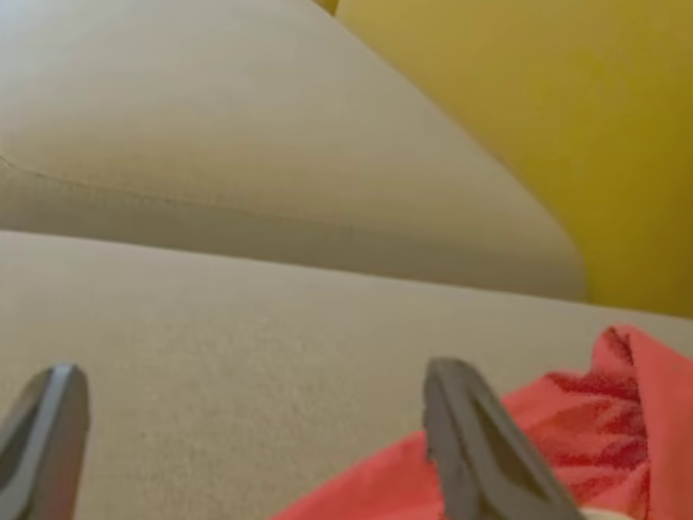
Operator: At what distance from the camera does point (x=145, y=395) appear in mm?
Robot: 327
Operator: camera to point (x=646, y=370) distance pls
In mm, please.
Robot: 362
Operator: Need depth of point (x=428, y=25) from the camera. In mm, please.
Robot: 1286
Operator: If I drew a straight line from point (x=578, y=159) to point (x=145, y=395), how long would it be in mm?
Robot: 676
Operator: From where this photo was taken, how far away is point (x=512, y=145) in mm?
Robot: 1016
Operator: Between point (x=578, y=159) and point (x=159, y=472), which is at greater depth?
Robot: point (x=578, y=159)
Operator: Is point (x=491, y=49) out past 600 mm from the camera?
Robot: yes
